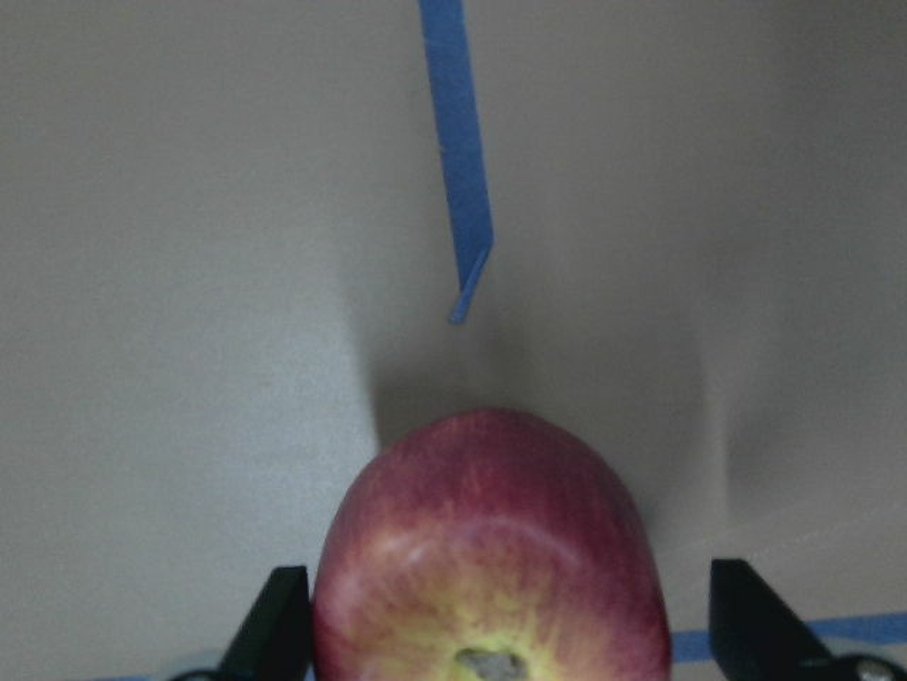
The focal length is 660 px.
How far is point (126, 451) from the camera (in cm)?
18.0
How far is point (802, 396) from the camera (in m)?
0.161
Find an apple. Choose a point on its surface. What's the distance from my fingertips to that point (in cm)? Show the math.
Where the fingertips would meet: pixel (504, 578), depth ≈ 16.0 cm
Apple: pixel (486, 556), depth ≈ 11.2 cm
Ahead = object depth - fingertip depth = 11.2 - 16.0 = -4.8 cm
Right of the fingertips ≈ -0.7 cm
Down from the fingertips ≈ -2.1 cm
Straight-line distance = sqrt(ahead^2 + right^2 + down^2) = sqrt((-4.8)^2 + (-0.7)^2 + (-2.1)^2) = 5.3 cm
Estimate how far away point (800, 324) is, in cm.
15.7
